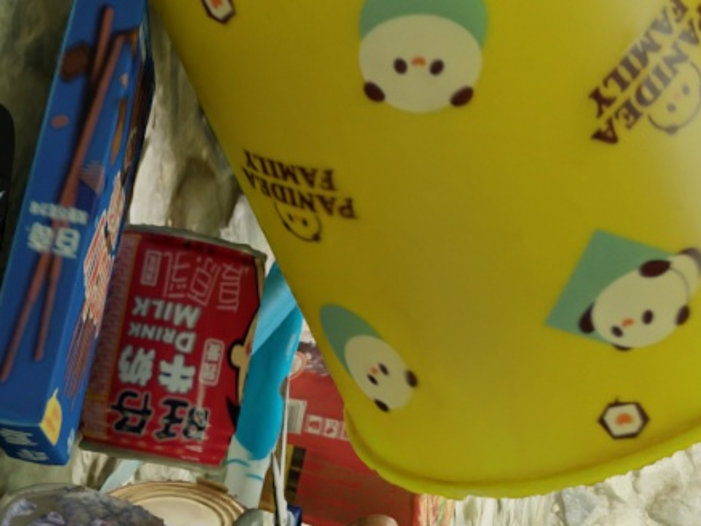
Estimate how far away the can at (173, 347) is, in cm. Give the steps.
Edge pixels: (195, 233), (151, 461)
Actual span ~ 9.6 cm
Apparent span = sqrt((195 - 151)**2 + (461 - 233)**2) = 232 px
Focal length ~ 1470 px
Distance from the camera = focal length * actual span / apparent span = 1470 * 9.6 / 232 = 60.8 cm
